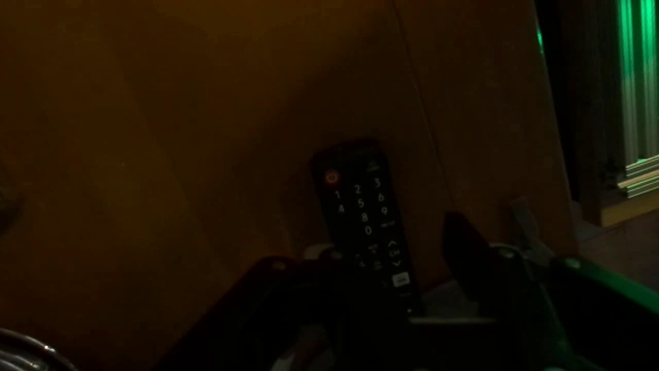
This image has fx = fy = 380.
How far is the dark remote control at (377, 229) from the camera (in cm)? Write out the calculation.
Real size: about 4.0 cm
Edges: (333, 240), (401, 224)
Size in pixels = sqrt((401 - 333)^2 + (240 - 224)^2) = 70 px
Depth = focal length * real size / size in pixels = 380 * 4.0 / 70 = 21.7 cm
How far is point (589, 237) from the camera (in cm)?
131.8
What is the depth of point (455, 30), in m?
0.224
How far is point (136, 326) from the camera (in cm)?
24.5
